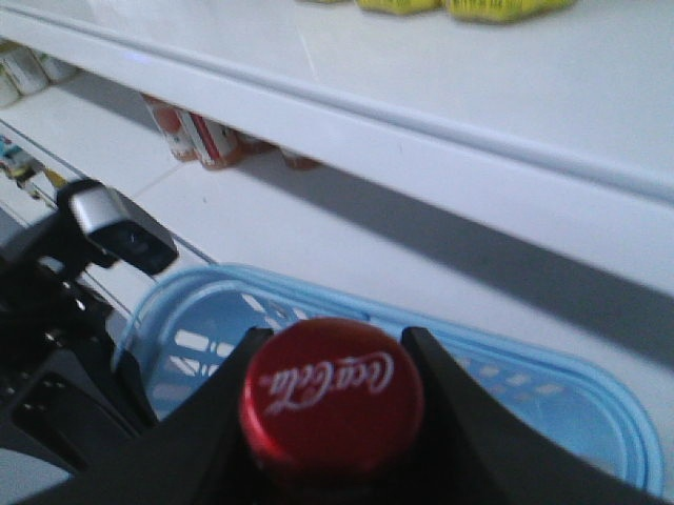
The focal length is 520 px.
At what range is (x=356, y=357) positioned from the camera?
3.17 inches

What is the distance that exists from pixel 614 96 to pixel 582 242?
0.261 feet

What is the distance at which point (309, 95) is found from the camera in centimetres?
27.0

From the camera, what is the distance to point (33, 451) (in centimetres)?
24.6

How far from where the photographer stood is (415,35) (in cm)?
30.1

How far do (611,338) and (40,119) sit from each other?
3.453 ft

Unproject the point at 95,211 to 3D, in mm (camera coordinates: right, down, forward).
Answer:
(-112, -11, 244)

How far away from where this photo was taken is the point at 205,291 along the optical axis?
0.323 meters

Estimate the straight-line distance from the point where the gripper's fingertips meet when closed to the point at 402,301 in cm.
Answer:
41.2

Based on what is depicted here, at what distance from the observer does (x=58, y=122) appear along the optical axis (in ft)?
3.295

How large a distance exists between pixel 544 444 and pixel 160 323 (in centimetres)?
26.6

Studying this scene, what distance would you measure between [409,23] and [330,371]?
284 mm

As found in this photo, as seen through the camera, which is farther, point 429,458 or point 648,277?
point 648,277

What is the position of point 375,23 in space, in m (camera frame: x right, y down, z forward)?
(0.026, -0.133, 0.328)

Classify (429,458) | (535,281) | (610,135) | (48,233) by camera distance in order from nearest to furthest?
1. (429,458)
2. (610,135)
3. (48,233)
4. (535,281)

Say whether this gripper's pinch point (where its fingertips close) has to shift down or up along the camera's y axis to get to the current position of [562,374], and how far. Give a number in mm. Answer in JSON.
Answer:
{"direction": "down", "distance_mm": 35}

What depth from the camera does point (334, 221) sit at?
635 millimetres

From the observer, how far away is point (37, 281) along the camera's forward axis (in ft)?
0.827

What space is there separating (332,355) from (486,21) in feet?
0.918

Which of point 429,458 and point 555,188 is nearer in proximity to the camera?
point 429,458

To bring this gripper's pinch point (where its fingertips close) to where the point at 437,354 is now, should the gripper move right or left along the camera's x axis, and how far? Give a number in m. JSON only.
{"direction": "right", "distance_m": 0.020}

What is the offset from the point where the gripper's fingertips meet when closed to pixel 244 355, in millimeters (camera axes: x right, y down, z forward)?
(-17, -7, -20)

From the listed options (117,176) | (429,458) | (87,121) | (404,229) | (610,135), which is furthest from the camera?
(87,121)

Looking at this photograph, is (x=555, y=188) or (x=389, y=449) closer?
(x=389, y=449)

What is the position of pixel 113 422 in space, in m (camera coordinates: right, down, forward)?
(-0.105, 0.089, 0.248)

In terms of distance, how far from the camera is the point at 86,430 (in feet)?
0.823

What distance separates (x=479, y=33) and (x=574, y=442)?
221 mm
